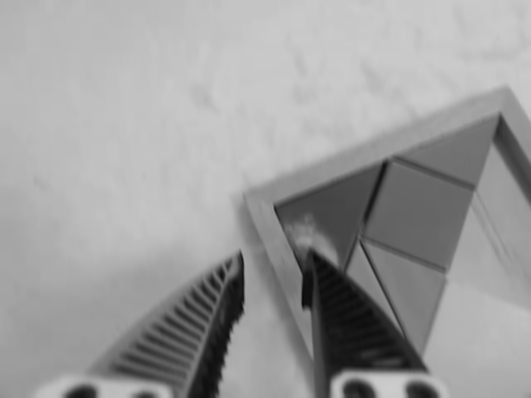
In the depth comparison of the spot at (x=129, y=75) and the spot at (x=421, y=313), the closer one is the spot at (x=421, y=313).
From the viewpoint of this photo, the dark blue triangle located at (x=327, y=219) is 14.9 centimetres away.
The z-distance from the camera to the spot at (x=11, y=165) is 16.6 centimetres.
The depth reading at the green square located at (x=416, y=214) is 14.8 centimetres.
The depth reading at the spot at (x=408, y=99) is 16.7 centimetres.
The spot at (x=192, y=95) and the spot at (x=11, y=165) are 8.5 centimetres apart.
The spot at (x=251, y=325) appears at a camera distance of 14.8 centimetres.
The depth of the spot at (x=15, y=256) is 15.7 centimetres.
